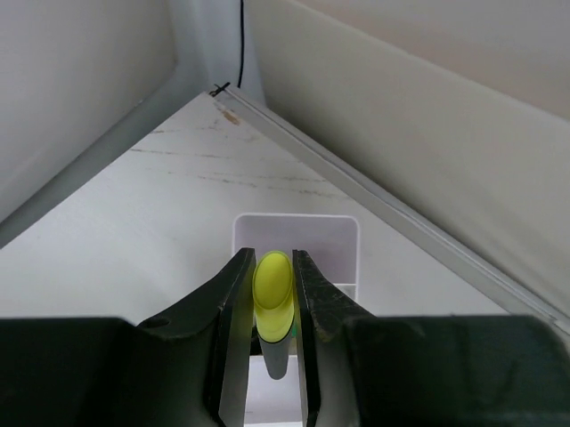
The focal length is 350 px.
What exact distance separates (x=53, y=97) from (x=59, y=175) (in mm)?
111

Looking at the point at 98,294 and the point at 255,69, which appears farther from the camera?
the point at 255,69

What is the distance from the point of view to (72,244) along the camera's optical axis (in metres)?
0.374

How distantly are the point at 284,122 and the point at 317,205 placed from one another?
0.145 metres

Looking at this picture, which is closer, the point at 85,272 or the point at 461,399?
the point at 461,399

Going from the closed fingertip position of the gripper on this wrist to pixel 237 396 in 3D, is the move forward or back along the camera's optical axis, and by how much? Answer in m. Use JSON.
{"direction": "back", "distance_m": 0.038}

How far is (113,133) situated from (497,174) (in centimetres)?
49.0

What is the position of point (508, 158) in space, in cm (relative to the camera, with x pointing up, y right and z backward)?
(5.3, 19.7, -30.8)

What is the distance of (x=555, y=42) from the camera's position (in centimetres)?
23.3

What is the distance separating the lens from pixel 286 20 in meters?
0.404

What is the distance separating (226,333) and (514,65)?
28.9cm

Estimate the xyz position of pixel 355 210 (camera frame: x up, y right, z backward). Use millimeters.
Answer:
(10, 84, -427)

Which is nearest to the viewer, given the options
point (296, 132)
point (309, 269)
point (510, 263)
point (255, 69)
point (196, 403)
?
point (196, 403)

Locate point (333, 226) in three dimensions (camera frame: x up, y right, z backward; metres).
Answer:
(-0.006, 0.036, -0.276)

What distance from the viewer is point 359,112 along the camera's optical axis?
0.414 metres

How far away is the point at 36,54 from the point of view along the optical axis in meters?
0.349

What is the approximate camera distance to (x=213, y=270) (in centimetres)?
37.8

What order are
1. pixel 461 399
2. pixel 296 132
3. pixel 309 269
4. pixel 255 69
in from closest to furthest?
pixel 461 399, pixel 309 269, pixel 296 132, pixel 255 69

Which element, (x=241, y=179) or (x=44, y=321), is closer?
(x=44, y=321)

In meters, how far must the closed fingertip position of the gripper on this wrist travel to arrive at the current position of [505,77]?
0.247

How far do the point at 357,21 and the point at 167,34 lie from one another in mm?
291

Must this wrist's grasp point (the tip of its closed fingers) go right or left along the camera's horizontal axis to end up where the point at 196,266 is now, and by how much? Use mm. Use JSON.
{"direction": "left", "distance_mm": 93}

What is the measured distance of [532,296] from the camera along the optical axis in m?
0.410

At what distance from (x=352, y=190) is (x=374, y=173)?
50 millimetres

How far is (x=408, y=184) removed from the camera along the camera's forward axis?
43.8cm

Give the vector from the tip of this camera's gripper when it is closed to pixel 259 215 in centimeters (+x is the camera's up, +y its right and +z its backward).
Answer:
(1.8, -1.5, -11.3)

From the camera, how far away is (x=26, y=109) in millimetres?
371
